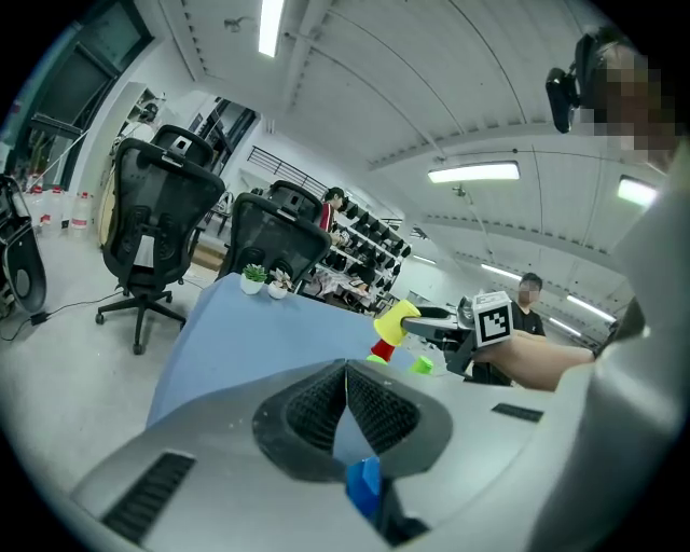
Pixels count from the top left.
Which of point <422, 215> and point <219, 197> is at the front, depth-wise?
Point <219, 197>
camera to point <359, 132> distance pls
2.09 m
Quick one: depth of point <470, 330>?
0.22 m
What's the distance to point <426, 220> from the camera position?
3.57 m
